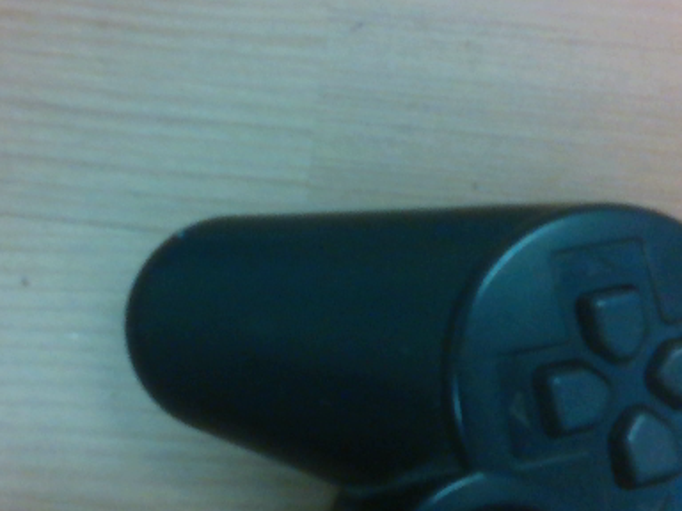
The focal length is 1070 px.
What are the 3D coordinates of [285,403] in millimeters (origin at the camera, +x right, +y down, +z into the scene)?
(-7, 20, 142)

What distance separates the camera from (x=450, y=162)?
0.18 m

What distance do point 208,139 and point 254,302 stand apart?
0.04 meters

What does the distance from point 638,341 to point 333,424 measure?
1.54 inches

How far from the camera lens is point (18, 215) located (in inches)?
6.71

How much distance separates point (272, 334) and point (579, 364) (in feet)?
0.13

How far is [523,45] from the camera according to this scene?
0.609ft

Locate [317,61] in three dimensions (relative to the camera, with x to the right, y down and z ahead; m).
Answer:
(-0.004, -0.033, 0.180)

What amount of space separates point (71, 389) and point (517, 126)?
0.280ft

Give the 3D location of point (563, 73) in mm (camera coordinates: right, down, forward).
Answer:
(37, -31, 186)

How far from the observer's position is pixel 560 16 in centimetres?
18.7

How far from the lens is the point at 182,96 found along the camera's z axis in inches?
6.95

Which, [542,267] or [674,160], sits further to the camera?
[674,160]

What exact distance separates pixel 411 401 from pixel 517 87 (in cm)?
7.3

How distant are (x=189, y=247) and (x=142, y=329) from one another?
0.01 m

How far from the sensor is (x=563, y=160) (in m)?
0.18

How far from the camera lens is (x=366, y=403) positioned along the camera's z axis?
135 mm

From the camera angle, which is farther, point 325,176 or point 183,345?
point 325,176

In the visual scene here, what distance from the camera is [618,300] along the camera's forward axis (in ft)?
0.45

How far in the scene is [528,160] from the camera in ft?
0.60

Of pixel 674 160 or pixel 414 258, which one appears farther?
pixel 674 160
